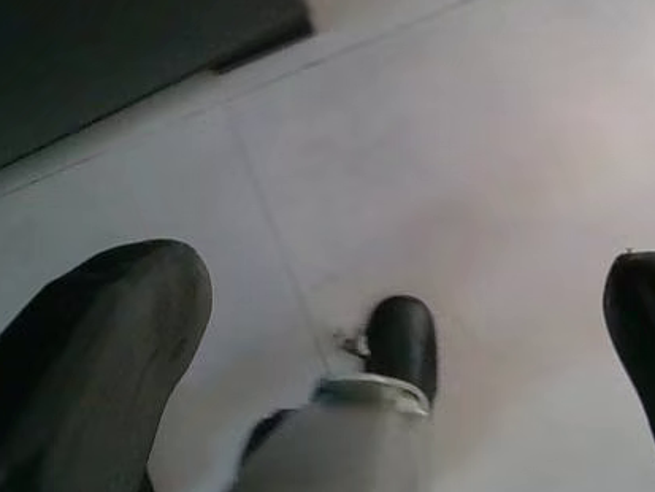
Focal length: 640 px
Tell me how far into the scene pixel [624, 334] sits, measured from the camera.
(1) 43.7 cm
(2) 26.1 cm
(3) 15.6 cm
(4) 9.3 cm
Answer:
4
What's the distance to pixel [154, 362] from the camera position?
(1) 5.2 cm
(2) 3.1 cm
(3) 8.8 cm
Answer:
3
camera to pixel [119, 253] longer than camera to pixel [54, 364]?
(1) No
(2) Yes
Answer:
2
what depth is pixel [245, 113] at
(1) 209.0 cm
(2) 64.7 cm
(3) 116.3 cm
Answer:
2
Give me the range from the camera to pixel [126, 324].
(1) 7.8 cm
(2) 1.8 cm
(3) 3.8 cm
Answer:
1
Guess how far pixel [103, 384] is from the lens.
(1) 1.1 cm
(2) 2.0 cm
(3) 3.8 cm
(4) 7.3 cm
Answer:
4
